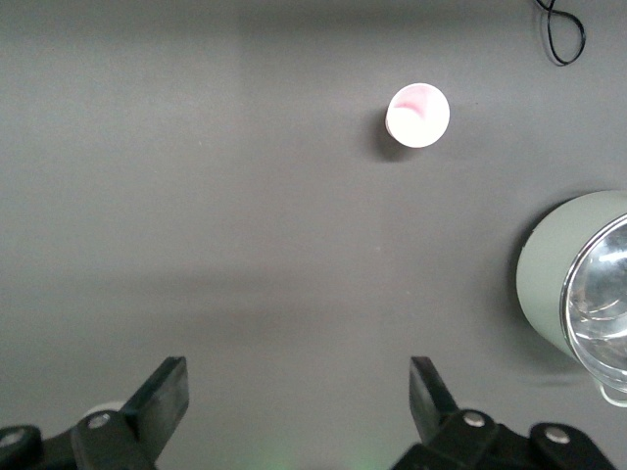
depth to pixel (481, 451) = 9.2 cm
closer: pixel (522, 143) or pixel (271, 420) = pixel (522, 143)
pixel (384, 120) distance to camera = 54.6 cm
Euclidean distance pixel (397, 147) to pixel (481, 451) = 50.2 cm
pixel (601, 165) depth = 55.0 cm
straight-line distance pixel (601, 165) to pixel (295, 223) = 45.8 cm
